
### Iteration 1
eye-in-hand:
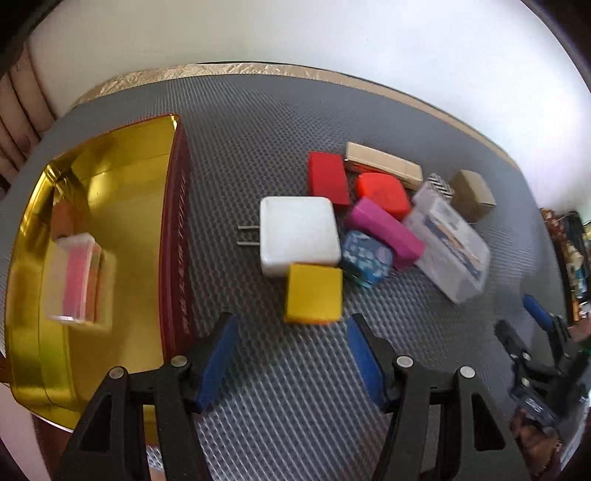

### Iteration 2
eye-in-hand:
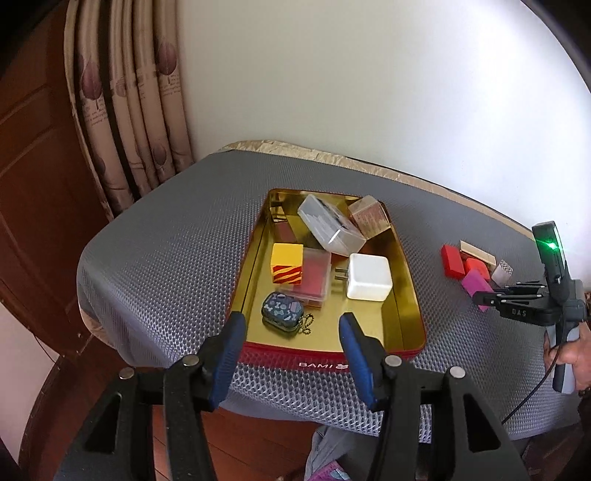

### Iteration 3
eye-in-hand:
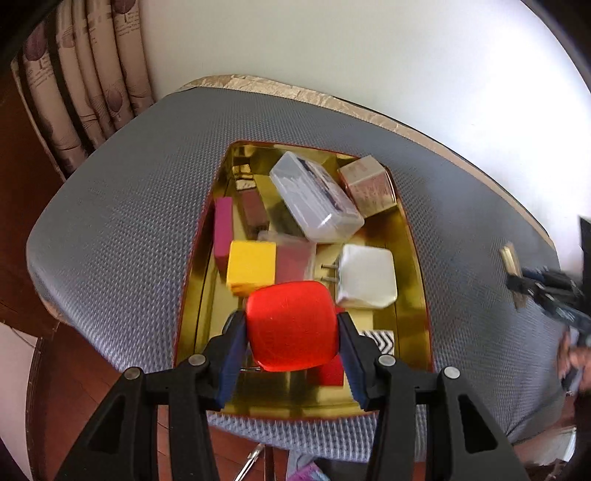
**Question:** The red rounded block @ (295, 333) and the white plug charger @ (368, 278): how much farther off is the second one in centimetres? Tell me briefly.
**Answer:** Estimated 8.2 centimetres.

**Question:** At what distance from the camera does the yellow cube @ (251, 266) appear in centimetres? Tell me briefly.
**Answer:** Roughly 14.8 centimetres.

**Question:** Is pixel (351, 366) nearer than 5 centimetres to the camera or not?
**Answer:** No.

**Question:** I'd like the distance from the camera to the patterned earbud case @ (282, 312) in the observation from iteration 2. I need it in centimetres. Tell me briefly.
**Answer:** Estimated at 22.7 centimetres.

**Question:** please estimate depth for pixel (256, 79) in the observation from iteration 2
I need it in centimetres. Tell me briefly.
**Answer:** Roughly 55.6 centimetres from the viewpoint.

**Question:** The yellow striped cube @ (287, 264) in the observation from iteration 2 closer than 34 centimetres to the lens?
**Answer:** Yes.

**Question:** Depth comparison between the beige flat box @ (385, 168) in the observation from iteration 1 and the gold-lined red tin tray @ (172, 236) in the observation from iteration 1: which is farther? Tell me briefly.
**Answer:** Farther: the beige flat box

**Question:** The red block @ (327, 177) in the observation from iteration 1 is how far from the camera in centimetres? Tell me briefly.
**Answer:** The red block @ (327, 177) in the observation from iteration 1 sits about 18.8 centimetres away.

